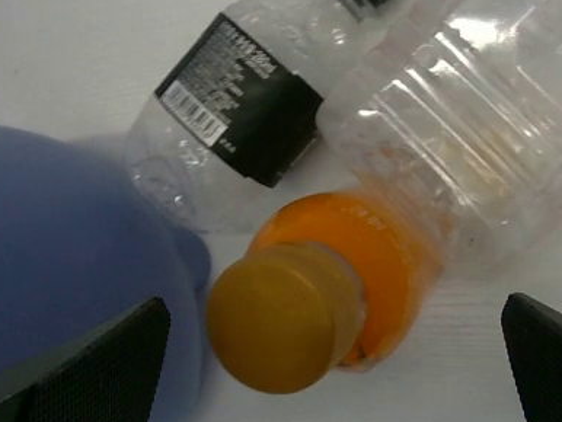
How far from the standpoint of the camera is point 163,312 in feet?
0.50

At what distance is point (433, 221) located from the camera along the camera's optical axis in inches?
6.80

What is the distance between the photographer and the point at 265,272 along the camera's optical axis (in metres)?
0.15

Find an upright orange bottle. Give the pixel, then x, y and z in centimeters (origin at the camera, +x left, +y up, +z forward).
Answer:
(307, 299), at (-0.7, -2.3, 14.8)

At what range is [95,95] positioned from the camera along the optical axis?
31.5 centimetres

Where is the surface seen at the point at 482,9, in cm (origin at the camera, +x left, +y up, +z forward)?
(-5.8, 5.8, 16.1)

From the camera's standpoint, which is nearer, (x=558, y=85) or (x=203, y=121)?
(x=558, y=85)

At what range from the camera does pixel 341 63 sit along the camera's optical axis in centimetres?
23.0

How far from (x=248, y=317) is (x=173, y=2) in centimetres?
19.4

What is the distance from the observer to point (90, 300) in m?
0.21

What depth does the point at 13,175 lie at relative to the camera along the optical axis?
8.63 inches

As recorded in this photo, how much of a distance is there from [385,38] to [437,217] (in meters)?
0.06

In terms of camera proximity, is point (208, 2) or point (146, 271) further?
point (208, 2)

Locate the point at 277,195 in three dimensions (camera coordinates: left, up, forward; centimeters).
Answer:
(0.1, 0.7, 27.7)

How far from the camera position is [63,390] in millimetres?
96

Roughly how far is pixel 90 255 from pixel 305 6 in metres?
0.12

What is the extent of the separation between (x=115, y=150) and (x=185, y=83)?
0.10 metres

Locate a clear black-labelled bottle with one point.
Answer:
[249, 102]

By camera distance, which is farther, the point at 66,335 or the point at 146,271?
the point at 146,271
